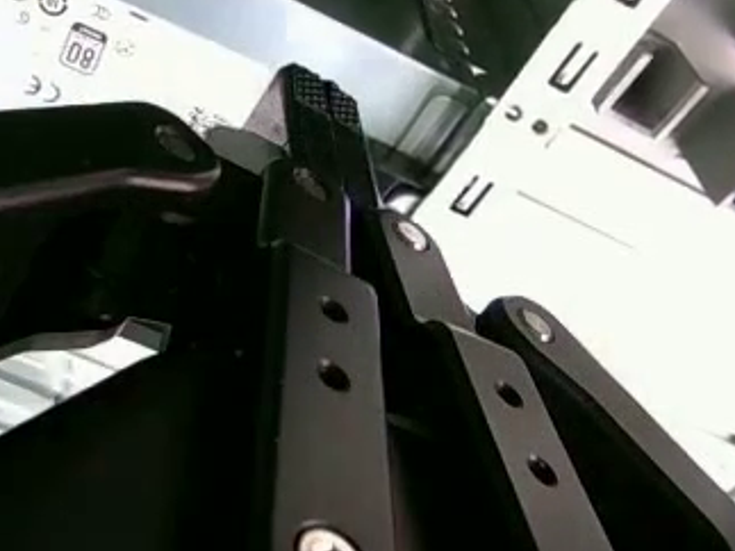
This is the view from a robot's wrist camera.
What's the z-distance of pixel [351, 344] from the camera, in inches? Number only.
4
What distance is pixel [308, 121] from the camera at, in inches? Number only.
6
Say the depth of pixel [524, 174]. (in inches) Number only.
8
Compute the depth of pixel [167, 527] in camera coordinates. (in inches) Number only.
3
